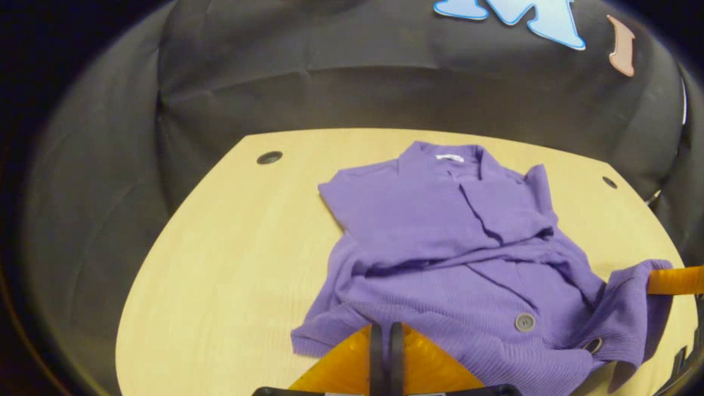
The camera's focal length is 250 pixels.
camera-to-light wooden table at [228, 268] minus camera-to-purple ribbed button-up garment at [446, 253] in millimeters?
About 39 mm
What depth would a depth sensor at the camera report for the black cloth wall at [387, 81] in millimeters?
About 539 mm
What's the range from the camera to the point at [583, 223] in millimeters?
About 296 mm
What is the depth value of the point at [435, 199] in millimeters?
About 338 mm
